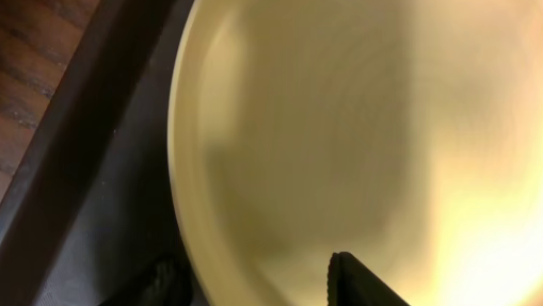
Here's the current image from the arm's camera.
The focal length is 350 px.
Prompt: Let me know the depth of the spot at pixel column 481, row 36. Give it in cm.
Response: 13.1 cm.

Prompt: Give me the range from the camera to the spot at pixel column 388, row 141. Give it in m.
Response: 0.122 m.

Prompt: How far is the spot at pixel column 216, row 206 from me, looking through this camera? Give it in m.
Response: 0.105 m.

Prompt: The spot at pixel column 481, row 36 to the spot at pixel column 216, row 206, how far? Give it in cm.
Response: 11.4 cm.

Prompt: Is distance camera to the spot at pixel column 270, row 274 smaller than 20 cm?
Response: Yep.

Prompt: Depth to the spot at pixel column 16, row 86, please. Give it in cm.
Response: 9.1 cm.

